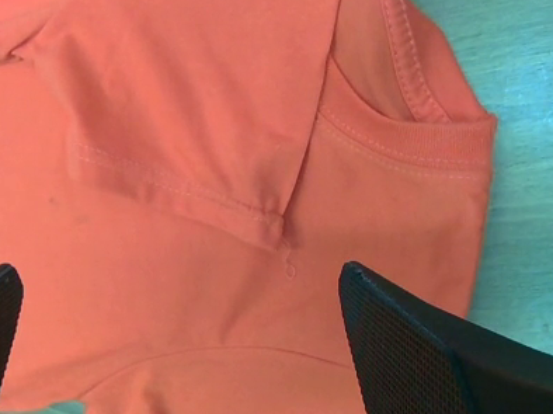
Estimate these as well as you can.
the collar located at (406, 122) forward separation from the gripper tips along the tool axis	4 in
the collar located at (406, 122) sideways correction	Right by 4 in
